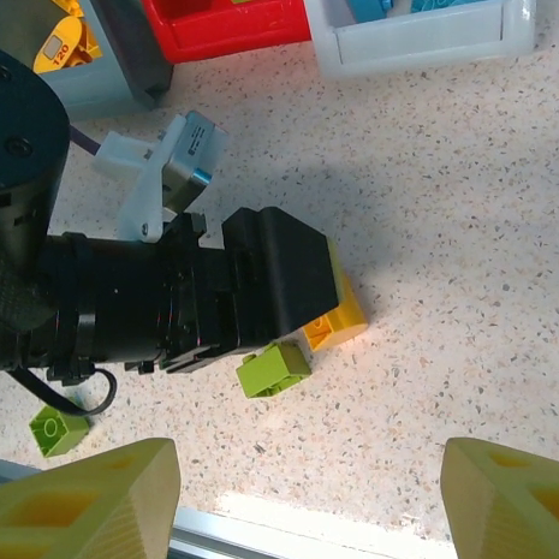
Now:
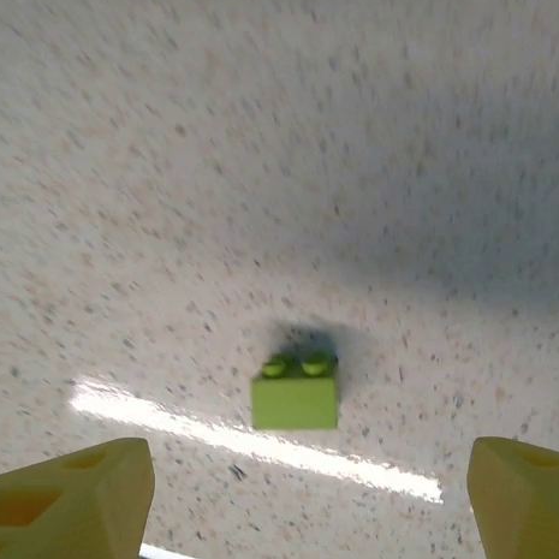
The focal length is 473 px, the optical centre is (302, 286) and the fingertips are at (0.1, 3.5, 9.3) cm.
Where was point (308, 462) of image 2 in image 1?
[302, 434]
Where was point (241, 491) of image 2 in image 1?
[262, 463]
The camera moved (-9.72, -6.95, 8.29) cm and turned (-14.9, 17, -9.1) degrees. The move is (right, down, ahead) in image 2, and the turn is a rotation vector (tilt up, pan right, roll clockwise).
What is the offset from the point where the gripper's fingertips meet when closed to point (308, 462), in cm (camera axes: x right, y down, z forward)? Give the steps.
Same point in image 1: (302, 434)
Lens distortion: small
Without the rotation = (302, 434) rotated by (14.9, -17, 9.1) degrees = (146, 297)
Shift in y = 297 − 462 = -165 px
Pixels from centre = 297 − 286 = 11 px
Depth = (focal length × move down − pixels from centre × move ahead) / shift = (473 × (-6.95) − 11 × 8.29) / (-165) = (-3287.35 − 91.19) / (-165) = -3378.54 / (-165) = 20.5 cm
Right of the camera = (x − centre x) × depth / focal length = (308 − 302) × 20.5 / 473 = 0.3 cm
Down from the camera = (y − centre y) × depth / focal length = (462 − 286) × 20.5 / 473 = 7.6 cm
From the fingertips = (right, down, depth) − fingertips = (0.3, 7.6, 20.5) − (0.1, 3.5, 9.3) = (0.2, 4.1, 11.2) cm
Between the fingers? no
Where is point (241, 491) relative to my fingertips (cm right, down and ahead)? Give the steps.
Same point in image 1: (262, 463)
Lens distortion: small
Without the rotation = (262, 463) rotated by (14.9, -17, 9.1) degrees = (100, 321)
Shift in y = 321 − 491 = -170 px
Pixels from centre = 321 − 286 = 35 px
Depth = (focal length × move down − pixels from centre × move ahead) / shift = (473 × (-6.95) − 35 × 8.29) / (-170) = (-3287.35 − 290.15) / (-170) = -3577.5 / (-170) = 21.0 cm
Right of the camera = (x − centre x) × depth / focal length = (241 − 302) × 21.0 / 473 = -2.7 cm
Down from the camera = (y − centre y) × depth / focal length = (491 − 286) × 21.0 / 473 = 9.1 cm
From the fingertips = (right, down, depth) − fingertips = (-2.7, 9.1, 21.0) − (0.1, 3.5, 9.3) = (-2.8, 5.6, 11.7) cm
Between the fingers? no
